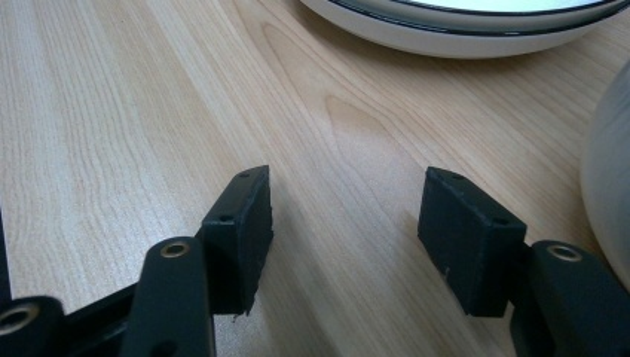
### what depth is pixel 232,290 at
Around 2.7 inches

### what depth is pixel 458,305 at
Around 3.8 inches

### what depth is pixel 83,226 at
Around 4.3 inches

